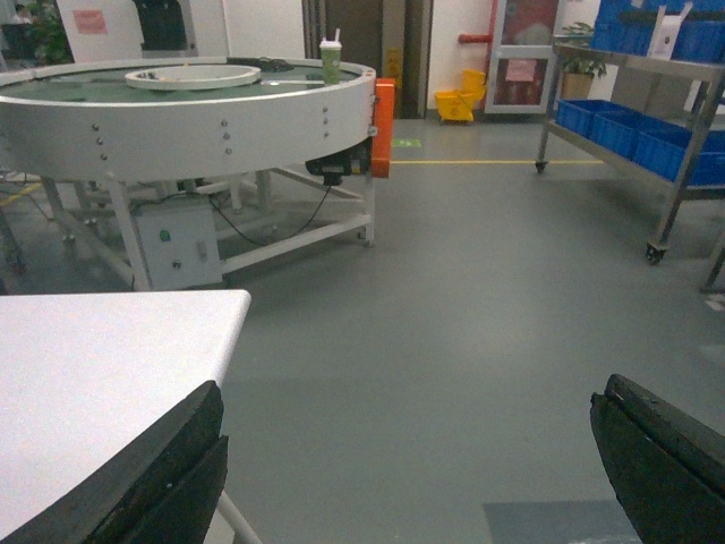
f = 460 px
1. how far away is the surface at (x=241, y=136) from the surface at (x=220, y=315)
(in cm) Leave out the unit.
110.0
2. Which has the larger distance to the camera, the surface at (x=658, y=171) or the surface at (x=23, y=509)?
surface at (x=658, y=171)
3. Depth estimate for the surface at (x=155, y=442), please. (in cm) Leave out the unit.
8.0
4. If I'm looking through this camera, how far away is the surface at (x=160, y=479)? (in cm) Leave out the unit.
7.8
